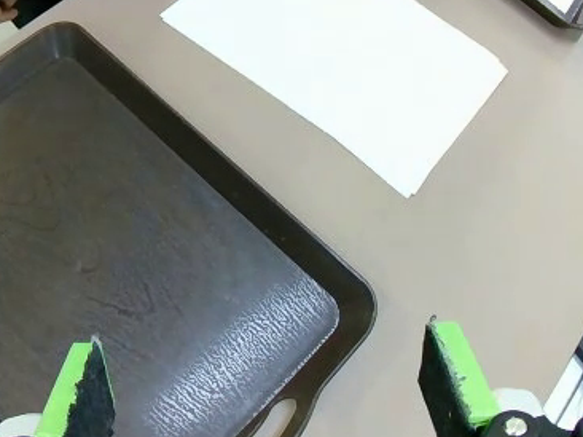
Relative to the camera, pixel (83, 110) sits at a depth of 18.9 inches.
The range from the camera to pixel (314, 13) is 22.5 inches.
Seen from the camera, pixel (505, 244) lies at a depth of 19.9 inches.
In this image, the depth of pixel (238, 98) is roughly 20.3 inches.
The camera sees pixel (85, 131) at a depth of 18.6 inches.
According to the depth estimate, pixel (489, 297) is 19.1 inches from the camera.
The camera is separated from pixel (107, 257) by 17.1 inches.
